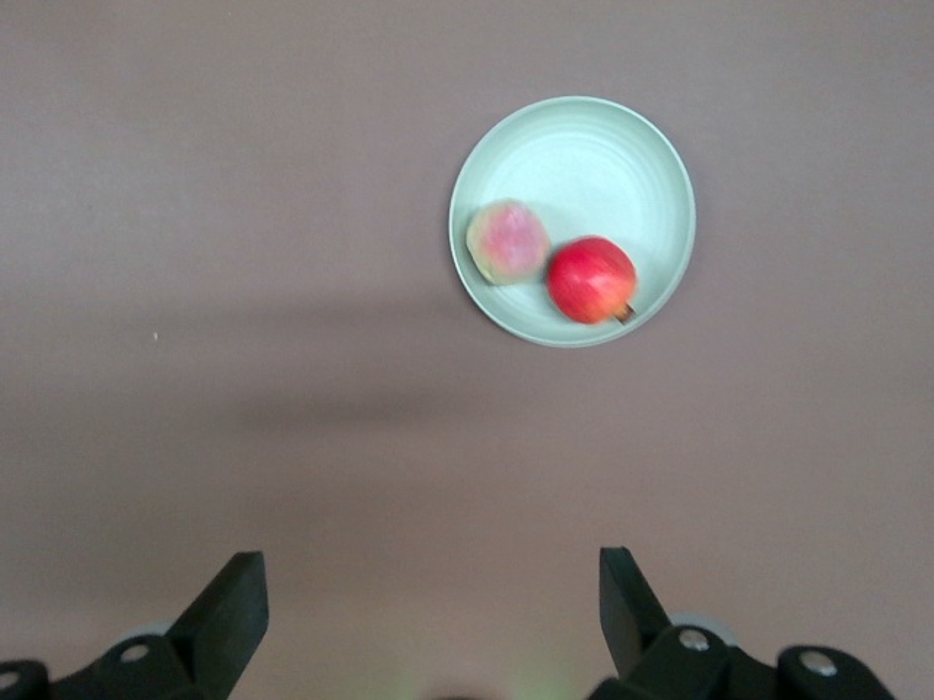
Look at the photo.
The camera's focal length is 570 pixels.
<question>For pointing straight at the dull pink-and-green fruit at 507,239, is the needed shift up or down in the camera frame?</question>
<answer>up</answer>
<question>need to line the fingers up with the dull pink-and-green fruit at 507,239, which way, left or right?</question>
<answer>right</answer>
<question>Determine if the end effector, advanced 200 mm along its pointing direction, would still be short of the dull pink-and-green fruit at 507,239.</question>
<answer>yes</answer>
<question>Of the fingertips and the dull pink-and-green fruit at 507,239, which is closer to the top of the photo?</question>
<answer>the dull pink-and-green fruit at 507,239</answer>
